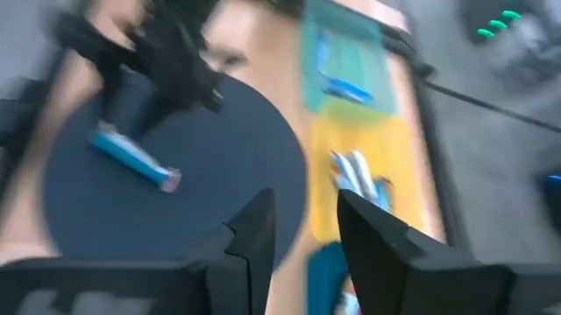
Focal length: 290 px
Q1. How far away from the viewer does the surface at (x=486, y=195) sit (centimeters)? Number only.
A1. 212.9

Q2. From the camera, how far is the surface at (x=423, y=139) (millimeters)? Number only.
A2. 685

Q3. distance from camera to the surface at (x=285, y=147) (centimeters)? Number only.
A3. 51.1

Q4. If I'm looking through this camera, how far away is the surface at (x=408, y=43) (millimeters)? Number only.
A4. 786

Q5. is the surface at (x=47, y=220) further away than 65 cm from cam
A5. No

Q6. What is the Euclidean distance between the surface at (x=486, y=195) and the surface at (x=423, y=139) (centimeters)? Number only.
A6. 192.7

